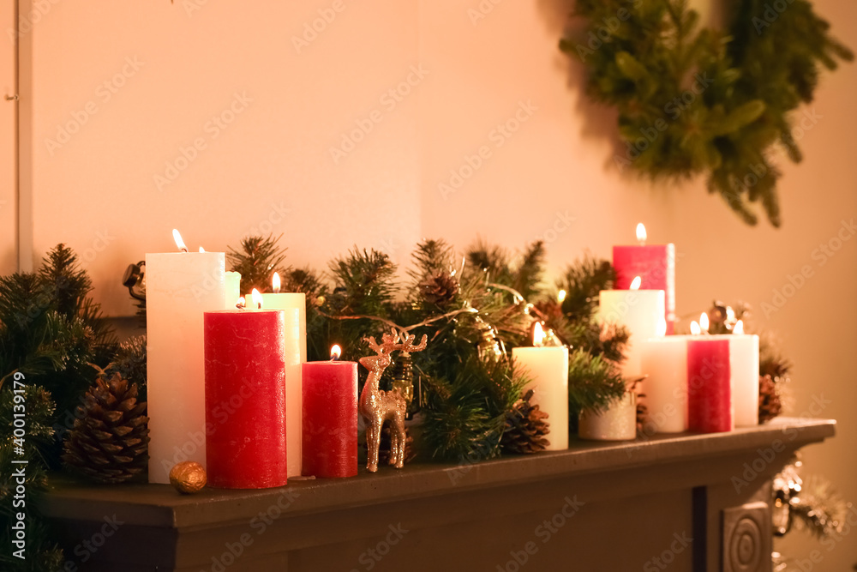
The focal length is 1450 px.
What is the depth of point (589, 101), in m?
2.065
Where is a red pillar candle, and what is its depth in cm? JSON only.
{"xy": [244, 399], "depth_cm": 126.6}
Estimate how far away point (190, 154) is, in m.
1.505
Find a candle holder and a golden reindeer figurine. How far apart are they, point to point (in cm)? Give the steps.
Candle holder: pixel (611, 421), depth ≈ 160.1 cm
Golden reindeer figurine: pixel (384, 400), depth ≈ 136.1 cm
Offset across the image ≈ 24.7 cm
Depth offset = 160.1 − 136.1 = 24.0 cm
Total distance = √(offset across the image² + depth offset²) = √(24.7² + 24.0²) = 34.4 cm
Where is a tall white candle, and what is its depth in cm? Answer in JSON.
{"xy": [178, 353], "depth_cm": 130.9}
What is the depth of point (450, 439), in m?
1.416
